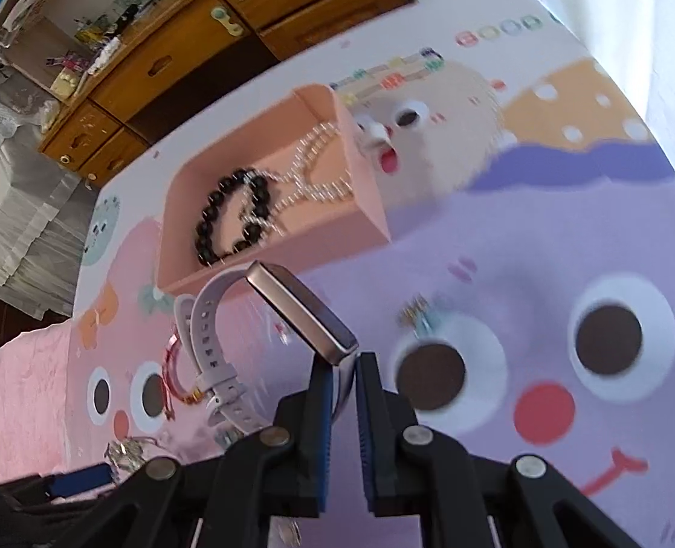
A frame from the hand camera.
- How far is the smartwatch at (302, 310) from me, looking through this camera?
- The camera is 11.1 cm from the smartwatch at (302, 310).
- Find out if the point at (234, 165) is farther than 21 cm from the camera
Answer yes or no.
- Yes.
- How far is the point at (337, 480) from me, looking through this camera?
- Approximately 19.7 cm.
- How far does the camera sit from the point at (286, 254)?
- Depth: 23.2 cm.
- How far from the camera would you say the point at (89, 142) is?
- The camera is 92.1 cm from the point at (89, 142).
